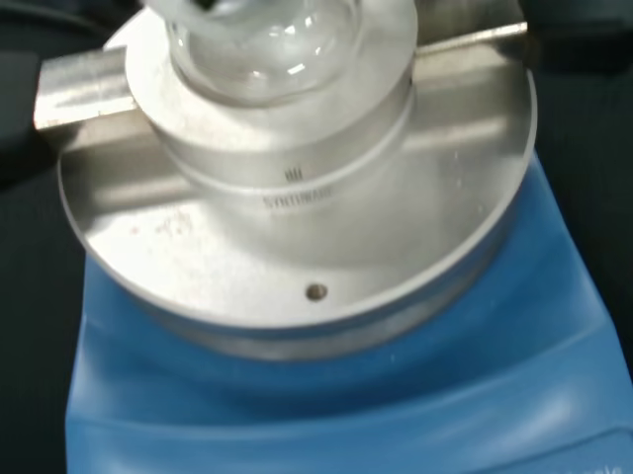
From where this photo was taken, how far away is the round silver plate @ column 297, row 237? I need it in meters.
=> It's 0.160 m away.
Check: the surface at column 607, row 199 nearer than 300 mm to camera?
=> yep
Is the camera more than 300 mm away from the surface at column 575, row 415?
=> nope
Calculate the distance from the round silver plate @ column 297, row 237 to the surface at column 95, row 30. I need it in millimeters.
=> Close to 261 mm.
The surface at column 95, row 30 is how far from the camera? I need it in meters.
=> That's 0.355 m.
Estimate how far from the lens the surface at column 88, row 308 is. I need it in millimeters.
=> Looks like 197 mm.
